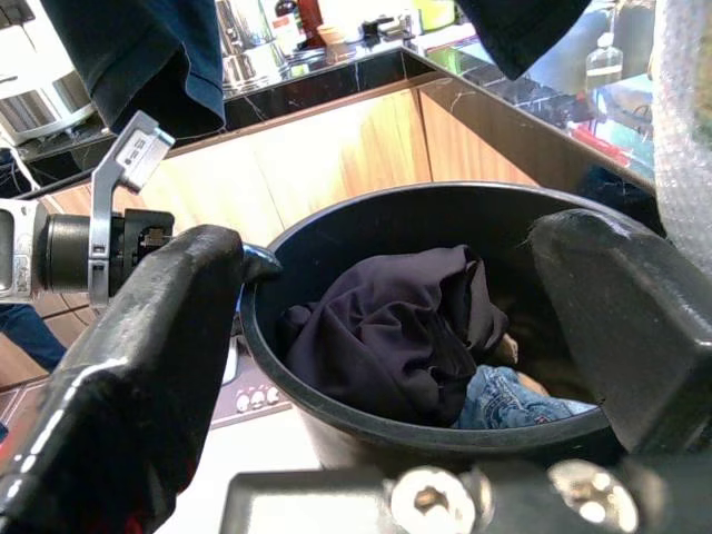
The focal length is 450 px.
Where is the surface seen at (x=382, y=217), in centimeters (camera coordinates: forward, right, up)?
(46.1, 3.0, 4.6)

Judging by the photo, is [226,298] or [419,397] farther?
[419,397]

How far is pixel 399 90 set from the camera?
50.28 inches

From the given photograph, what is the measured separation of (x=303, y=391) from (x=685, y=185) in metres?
0.239

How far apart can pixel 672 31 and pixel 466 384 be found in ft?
0.912

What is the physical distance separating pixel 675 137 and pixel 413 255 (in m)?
0.240

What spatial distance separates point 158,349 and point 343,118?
1.292m

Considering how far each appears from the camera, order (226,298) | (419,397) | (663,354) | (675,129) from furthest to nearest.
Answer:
(419,397) > (675,129) > (226,298) > (663,354)

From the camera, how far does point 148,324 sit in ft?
0.200

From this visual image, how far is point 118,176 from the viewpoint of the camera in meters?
0.271

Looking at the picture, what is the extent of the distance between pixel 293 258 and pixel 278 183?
1.015 metres

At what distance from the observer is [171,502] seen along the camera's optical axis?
0.232ft

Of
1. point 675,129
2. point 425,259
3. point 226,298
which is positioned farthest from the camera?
point 425,259

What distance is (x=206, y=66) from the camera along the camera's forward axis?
41.9 cm

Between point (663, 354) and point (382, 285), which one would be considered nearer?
point (663, 354)

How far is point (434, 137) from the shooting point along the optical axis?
129.6 centimetres

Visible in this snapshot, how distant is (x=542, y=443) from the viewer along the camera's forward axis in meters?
0.186

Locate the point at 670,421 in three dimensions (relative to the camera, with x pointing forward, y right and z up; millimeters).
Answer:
(63, 46, -23)

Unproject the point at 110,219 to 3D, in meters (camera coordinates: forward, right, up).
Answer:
(0.265, -0.145, 0.025)

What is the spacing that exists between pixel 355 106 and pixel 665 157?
1.094 meters

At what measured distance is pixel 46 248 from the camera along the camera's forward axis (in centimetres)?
25.5

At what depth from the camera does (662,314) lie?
62 millimetres
